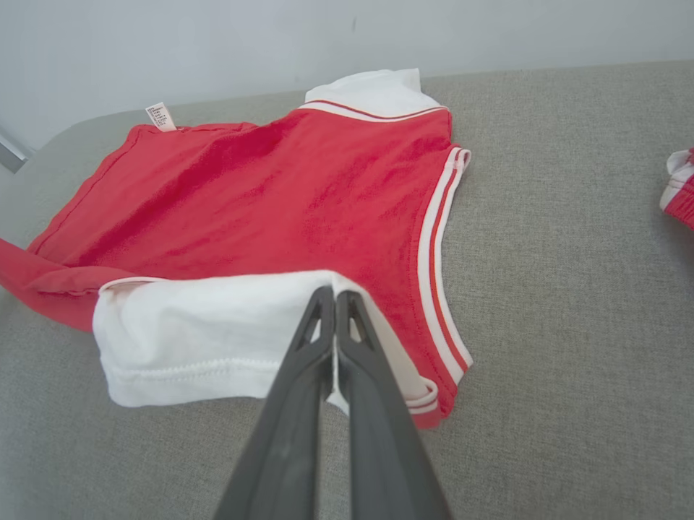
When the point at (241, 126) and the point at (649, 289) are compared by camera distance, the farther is the point at (241, 126).
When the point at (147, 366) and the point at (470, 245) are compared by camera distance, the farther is the point at (470, 245).
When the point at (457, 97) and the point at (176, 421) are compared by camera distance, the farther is the point at (457, 97).
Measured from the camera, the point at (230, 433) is 20.4 cm away.
